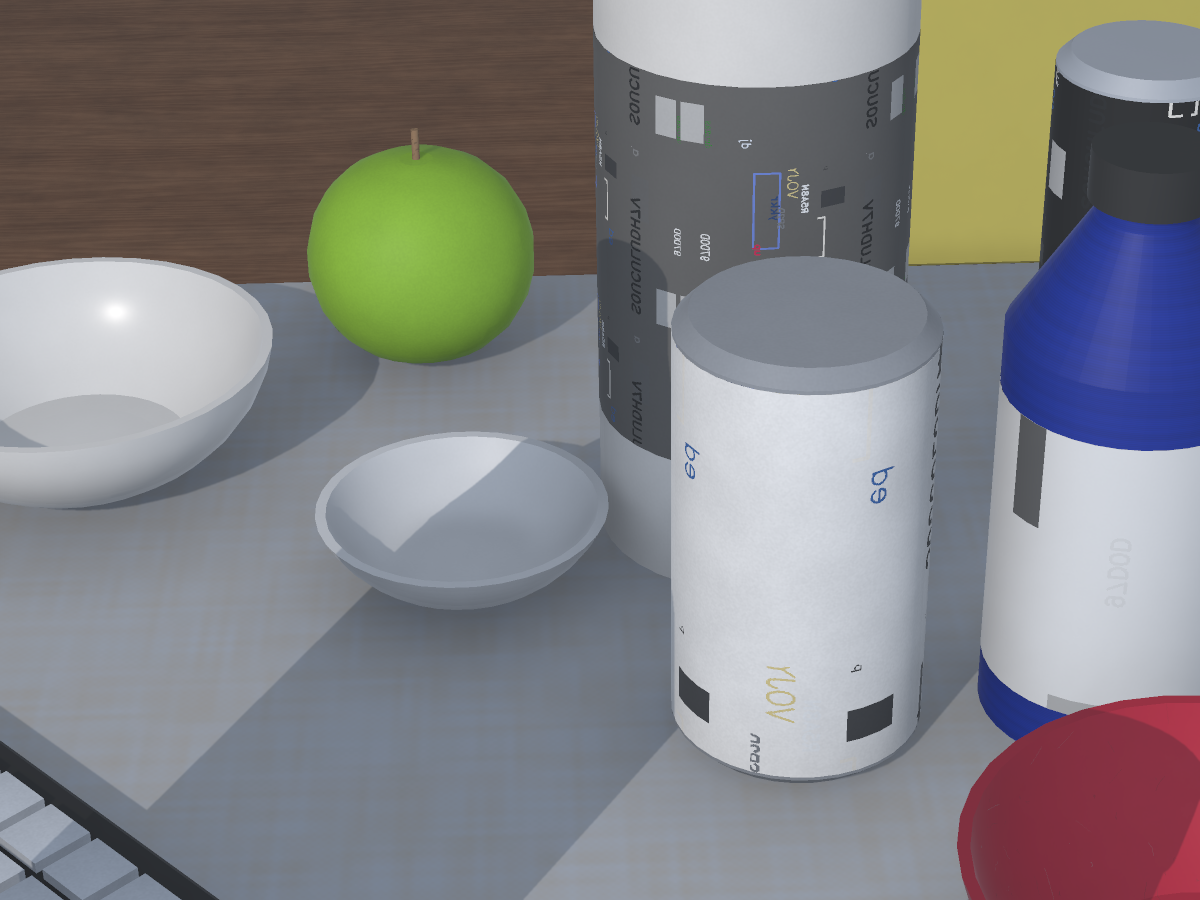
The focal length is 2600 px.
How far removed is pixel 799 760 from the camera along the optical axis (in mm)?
658

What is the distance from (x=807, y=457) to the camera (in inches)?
24.11

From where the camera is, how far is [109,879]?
2.010 ft

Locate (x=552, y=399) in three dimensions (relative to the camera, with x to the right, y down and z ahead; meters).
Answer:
(-0.015, -0.016, 0.840)

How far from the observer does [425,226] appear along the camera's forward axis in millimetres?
818

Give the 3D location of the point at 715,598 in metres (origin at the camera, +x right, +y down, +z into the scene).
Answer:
(0.029, 0.037, 0.644)

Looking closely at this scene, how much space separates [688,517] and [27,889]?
0.181m

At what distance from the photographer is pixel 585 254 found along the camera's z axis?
2.628m

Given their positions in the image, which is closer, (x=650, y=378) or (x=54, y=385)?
(x=650, y=378)

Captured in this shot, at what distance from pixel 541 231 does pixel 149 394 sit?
1853 mm

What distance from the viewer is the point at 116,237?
8.782 ft

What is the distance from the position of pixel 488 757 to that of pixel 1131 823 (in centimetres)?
16.6

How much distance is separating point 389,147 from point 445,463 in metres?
2.118

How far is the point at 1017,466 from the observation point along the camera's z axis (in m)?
0.645

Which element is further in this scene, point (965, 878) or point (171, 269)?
point (171, 269)

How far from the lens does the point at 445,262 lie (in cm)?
81.9

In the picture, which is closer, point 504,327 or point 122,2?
point 504,327
